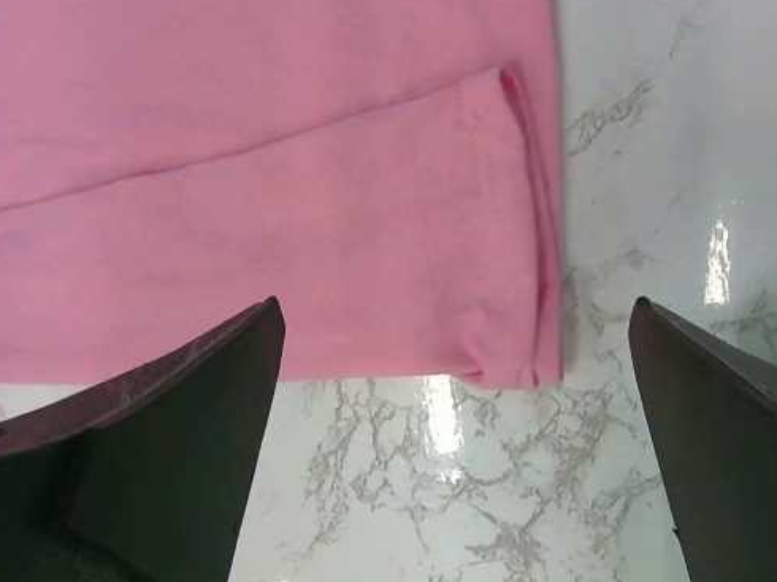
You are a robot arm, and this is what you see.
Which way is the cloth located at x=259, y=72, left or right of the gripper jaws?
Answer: Left
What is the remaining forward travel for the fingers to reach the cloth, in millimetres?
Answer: About 153 mm
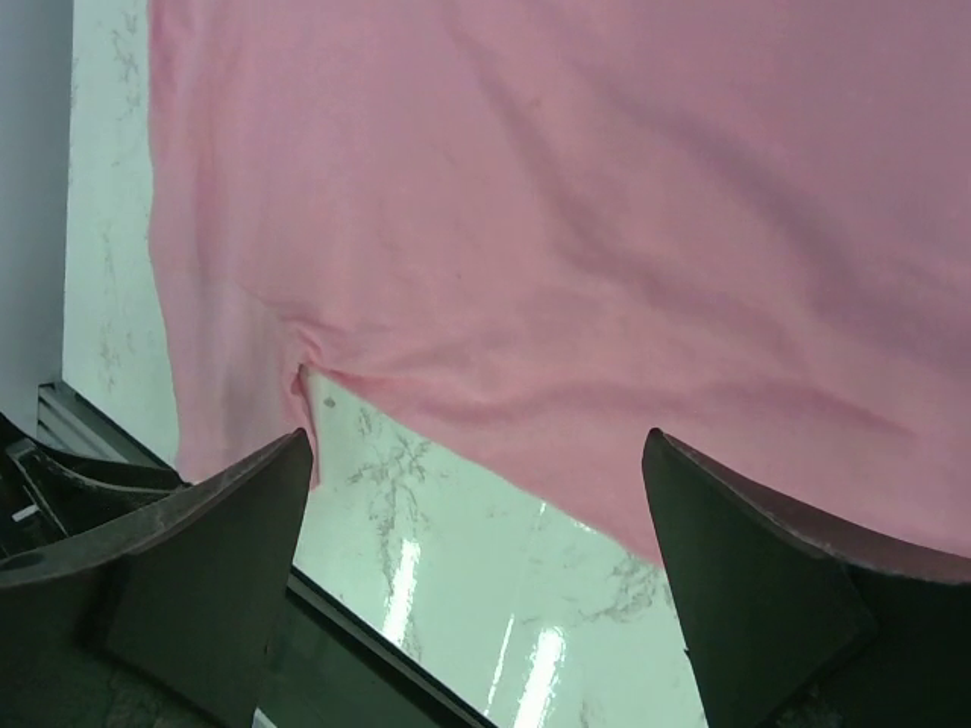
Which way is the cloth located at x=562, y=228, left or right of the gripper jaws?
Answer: Right
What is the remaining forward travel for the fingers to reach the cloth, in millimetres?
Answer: About 162 mm
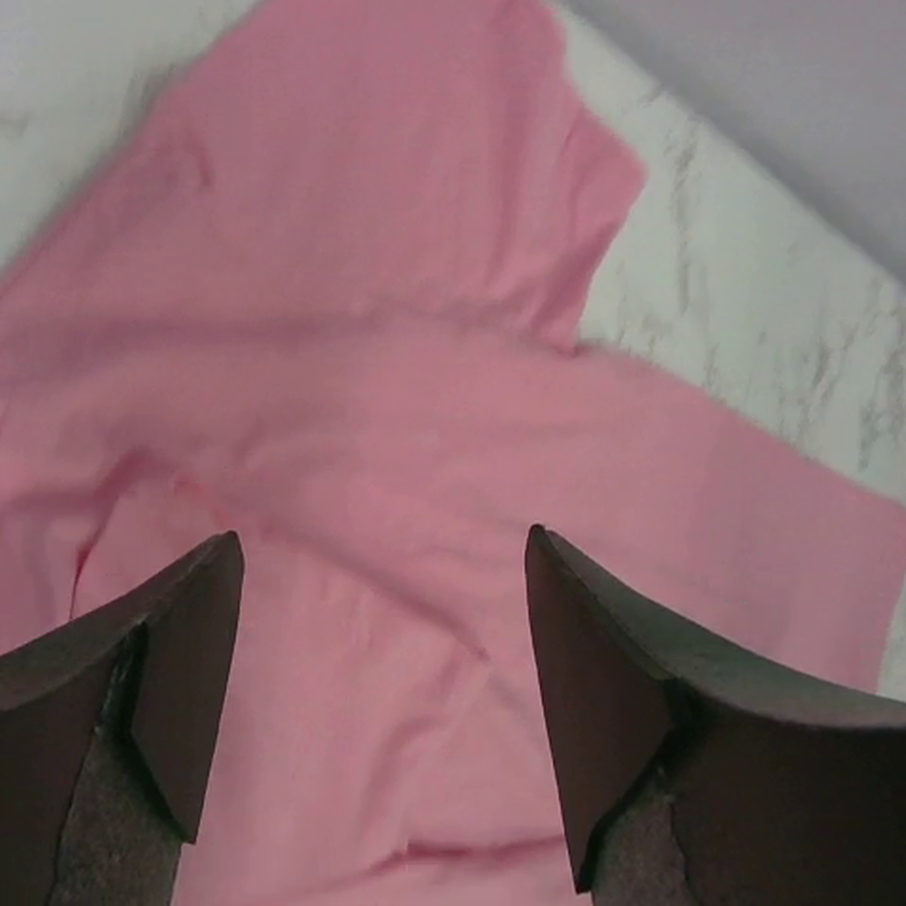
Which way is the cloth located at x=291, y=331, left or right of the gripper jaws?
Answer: Left
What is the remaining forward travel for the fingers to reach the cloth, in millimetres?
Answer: About 138 mm
